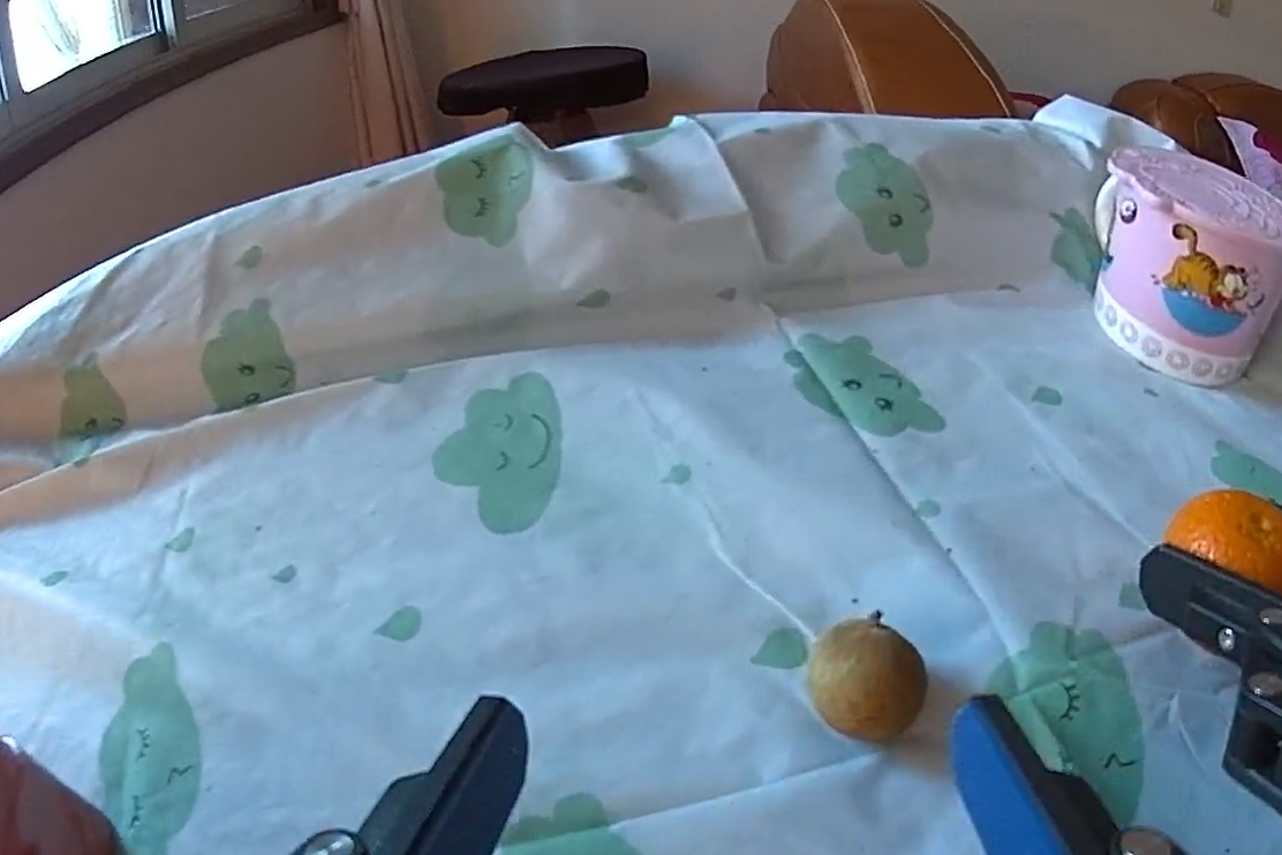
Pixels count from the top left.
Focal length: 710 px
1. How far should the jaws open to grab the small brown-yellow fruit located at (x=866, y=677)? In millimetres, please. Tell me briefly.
Close to 29 millimeters.
